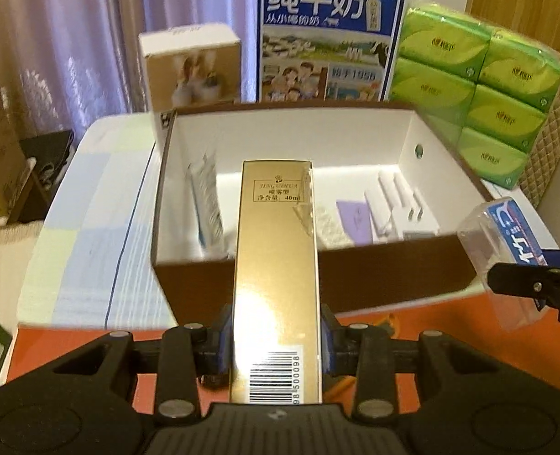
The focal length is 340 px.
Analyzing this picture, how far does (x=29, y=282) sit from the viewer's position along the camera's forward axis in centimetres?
34.2

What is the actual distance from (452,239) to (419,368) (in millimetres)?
225

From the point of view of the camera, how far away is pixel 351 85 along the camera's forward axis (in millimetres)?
534

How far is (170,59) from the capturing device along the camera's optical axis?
15.17 inches

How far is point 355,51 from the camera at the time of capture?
1.597ft

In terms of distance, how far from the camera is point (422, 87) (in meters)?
0.467

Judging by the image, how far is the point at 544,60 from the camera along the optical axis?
1.104 ft

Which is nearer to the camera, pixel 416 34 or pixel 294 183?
pixel 294 183

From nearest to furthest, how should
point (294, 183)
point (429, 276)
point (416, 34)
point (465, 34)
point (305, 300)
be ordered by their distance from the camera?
point (305, 300) < point (294, 183) < point (429, 276) < point (465, 34) < point (416, 34)

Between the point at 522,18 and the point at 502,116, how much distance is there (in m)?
0.361

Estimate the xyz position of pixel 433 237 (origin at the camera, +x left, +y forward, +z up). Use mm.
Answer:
(-130, 268, -8)

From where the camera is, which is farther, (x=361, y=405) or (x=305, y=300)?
(x=305, y=300)

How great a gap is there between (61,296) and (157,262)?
201mm

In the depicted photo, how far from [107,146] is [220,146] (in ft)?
0.777

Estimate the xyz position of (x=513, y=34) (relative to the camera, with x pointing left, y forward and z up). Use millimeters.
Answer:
(-353, 360, 291)

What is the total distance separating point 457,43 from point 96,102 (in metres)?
1.477

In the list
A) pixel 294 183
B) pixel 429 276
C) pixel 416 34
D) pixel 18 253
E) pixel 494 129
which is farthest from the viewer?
pixel 18 253

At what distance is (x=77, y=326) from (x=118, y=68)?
1.286 meters

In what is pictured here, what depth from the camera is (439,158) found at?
407 millimetres

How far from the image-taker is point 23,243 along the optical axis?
0.710 meters

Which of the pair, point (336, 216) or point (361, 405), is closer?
point (361, 405)

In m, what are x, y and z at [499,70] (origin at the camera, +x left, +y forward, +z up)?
(-0.323, 0.386, 0.232)

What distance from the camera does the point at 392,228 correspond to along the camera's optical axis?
403 mm
